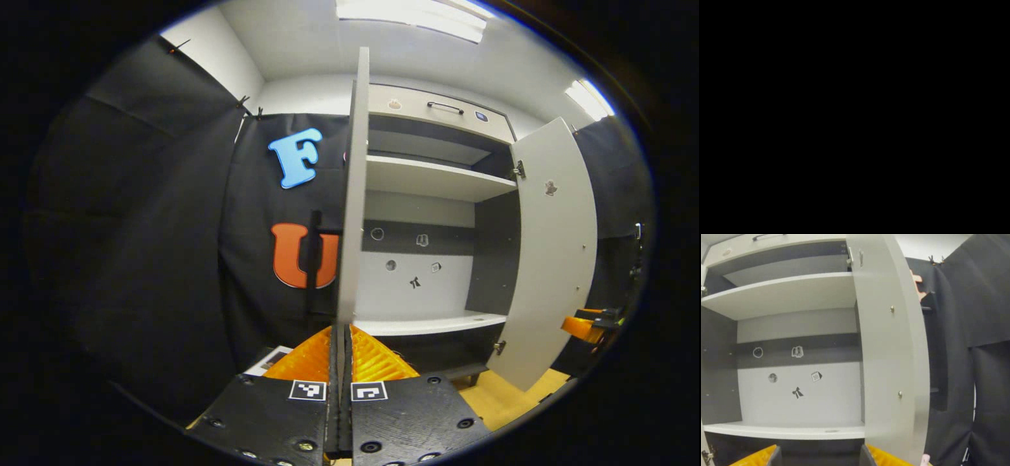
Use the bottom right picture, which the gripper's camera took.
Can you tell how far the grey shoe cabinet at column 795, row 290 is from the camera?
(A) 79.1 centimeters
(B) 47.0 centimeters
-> (B) 47.0 centimeters
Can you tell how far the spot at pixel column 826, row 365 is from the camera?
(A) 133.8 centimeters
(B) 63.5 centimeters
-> (B) 63.5 centimeters
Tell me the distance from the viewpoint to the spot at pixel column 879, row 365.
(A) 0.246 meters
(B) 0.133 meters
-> (A) 0.246 meters
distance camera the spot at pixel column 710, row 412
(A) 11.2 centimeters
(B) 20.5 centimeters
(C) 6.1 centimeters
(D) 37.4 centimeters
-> (D) 37.4 centimeters
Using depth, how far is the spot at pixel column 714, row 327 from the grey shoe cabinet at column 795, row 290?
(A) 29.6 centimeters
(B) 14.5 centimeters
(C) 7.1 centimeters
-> (A) 29.6 centimeters
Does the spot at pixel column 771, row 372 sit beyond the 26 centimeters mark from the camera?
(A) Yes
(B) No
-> (A) Yes
